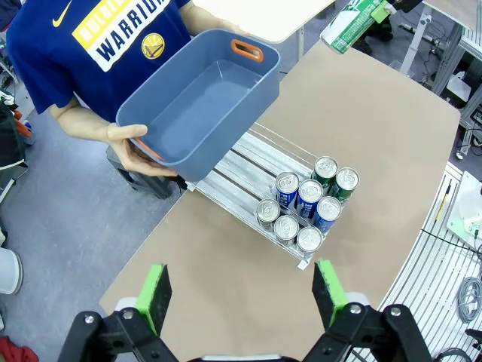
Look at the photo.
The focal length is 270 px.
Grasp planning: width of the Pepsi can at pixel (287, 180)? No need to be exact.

Something like 44 mm.

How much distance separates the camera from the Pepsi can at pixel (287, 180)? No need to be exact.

Depth: 568 mm.

